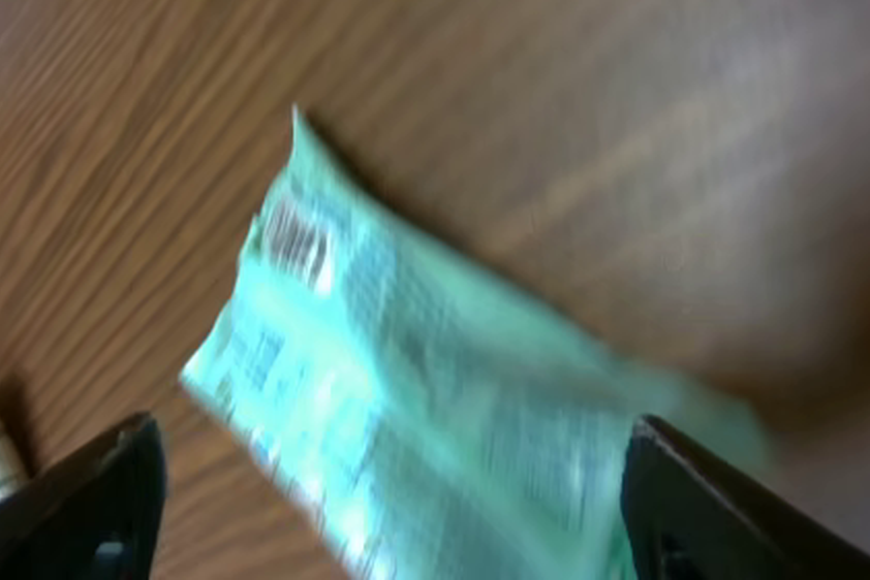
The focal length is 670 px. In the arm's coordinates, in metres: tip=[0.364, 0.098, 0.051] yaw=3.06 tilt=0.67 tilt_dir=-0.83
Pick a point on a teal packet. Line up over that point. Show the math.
Teal packet: pixel (426, 405)
Spot straight below the gripper: (530, 367)
Offset right in the picture ≈ -0.023 m
Offset up in the picture ≈ -0.010 m
Picture right, in the arm's axes = (cos(yaw), sin(yaw)) = (cos(3.06), sin(3.06)) = (-0.997, 0.082)
Picture up, in the arm's axes = (-sin(yaw), cos(yaw)) = (-0.082, -0.997)
Move = offset right × picture right + offset up × picture up = -0.023 × (-0.997, 0.082) + (-0.010) × (-0.082, -0.997) = (0.024, 0.008) m
Target = tip + move = (0.364, 0.098) + (0.024, 0.008) = (0.388, 0.106) m
Length of the move = √(0.024² + 0.008²) = 0.025 m
Lined up to begin with (within 0.02 m)? 0.025 ≥ 0.02, so no
